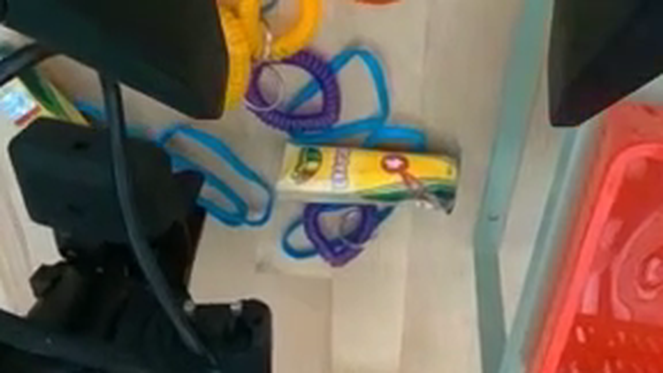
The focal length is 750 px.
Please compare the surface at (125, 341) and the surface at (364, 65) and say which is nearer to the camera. the surface at (125, 341)
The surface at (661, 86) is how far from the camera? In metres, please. The camera is 0.220 m from the surface at (661, 86).
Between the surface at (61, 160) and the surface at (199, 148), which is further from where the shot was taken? The farther one is the surface at (199, 148).
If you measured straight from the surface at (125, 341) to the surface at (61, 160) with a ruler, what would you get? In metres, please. About 0.076 m, straight-line.
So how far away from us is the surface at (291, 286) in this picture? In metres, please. The depth is 0.488 m.
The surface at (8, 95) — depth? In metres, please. Approximately 0.417 m.
